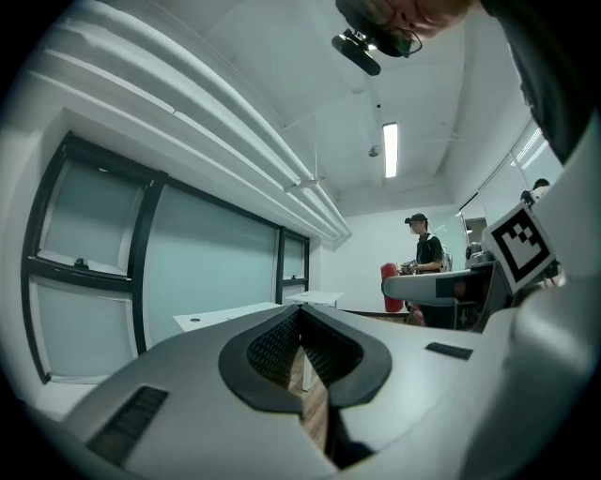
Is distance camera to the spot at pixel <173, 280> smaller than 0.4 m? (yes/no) no
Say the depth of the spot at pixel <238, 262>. Somewhere near 1.54 m.
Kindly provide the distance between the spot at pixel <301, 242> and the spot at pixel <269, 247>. 0.91 m or so.
